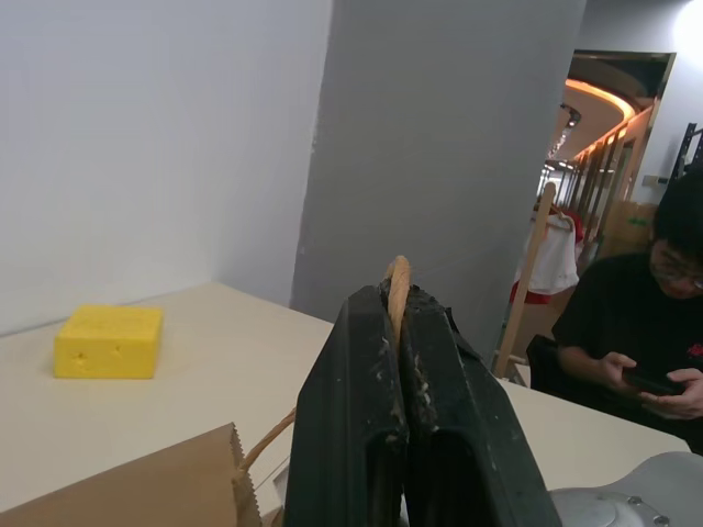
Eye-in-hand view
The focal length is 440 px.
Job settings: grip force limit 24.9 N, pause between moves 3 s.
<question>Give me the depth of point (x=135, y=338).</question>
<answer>Approximately 45.9 cm</answer>
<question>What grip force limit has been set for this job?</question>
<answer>The grip force limit is set to 24.9 N.</answer>
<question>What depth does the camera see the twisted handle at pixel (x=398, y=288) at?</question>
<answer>Approximately 8.3 cm</answer>
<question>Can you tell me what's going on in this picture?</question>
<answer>A dark gripper holds the twisted handle of a brown paper bag over a pale table with a yellow block on it, while a person in a dark top sits to the right looking at a handheld device.</answer>
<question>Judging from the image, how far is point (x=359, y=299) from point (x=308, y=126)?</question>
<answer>Approximately 91.4 cm</answer>
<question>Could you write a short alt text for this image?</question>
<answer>A black gripper grasps a paper bag's handle at a cream-coloured table while someone sits nearby.</answer>
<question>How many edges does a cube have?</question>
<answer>A cube has 12 edges.</answer>
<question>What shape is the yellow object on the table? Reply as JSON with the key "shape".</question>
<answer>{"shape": "rectangular block"}</answer>
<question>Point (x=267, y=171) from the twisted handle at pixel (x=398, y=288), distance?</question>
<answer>Approximately 81.4 cm</answer>
